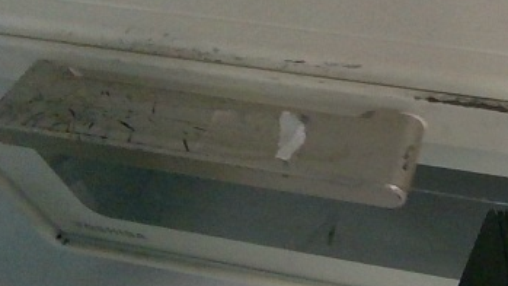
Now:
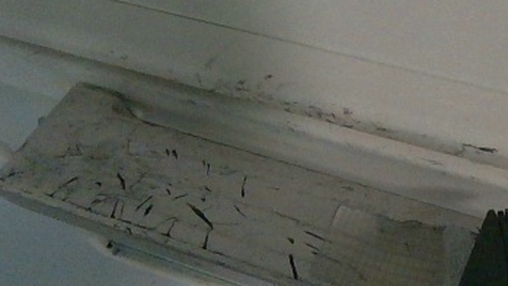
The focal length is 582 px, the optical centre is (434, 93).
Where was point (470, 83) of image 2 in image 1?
[294, 29]
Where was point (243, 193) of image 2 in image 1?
[154, 111]
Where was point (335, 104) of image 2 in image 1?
[208, 46]
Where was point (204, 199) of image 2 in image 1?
[128, 116]
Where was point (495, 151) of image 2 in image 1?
[304, 61]
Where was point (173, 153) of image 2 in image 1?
[107, 93]
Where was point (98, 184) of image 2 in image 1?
[56, 115]
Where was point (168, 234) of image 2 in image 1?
[105, 137]
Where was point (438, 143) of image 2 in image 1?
[272, 62]
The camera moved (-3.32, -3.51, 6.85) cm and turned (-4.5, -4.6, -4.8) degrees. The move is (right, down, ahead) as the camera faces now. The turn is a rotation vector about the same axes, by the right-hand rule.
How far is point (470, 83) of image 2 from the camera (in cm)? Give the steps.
In image 1: (294, 29)
Lens distortion: small
Corrected for the turn = (294, 29) rotated by (4.5, 4.6, 4.8) degrees = (349, -26)
Shift in x = 349 - 470 = -121 px
Pixels from centre = 349 - 434 = -85 px
Depth = (focal length * move right - pixels from centre * move ahead) / shift = (582 * (-3.32) - (-85) * 6.85) / (-121) = (-1932.24 - (-582.25)) / (-121) = -1349.99 / (-121) = 11.2 cm
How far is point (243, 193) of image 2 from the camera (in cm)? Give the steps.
In image 1: (154, 111)
Lens distortion: small
Corrected for the turn = (154, 111) rotated by (4.5, 4.6, 4.8) degrees = (210, 45)
Shift in y = 45 - 193 = -148 px
Pixels from centre = 45 - 93 = -48 px
Depth = (focal length * move down - pixels from centre * move ahead) / shift = (582 * (-3.51) - (-48) * 6.85) / (-148) = (-2042.82 - (-328.8)) / (-148) = -1714.02 / (-148) = 11.6 cm
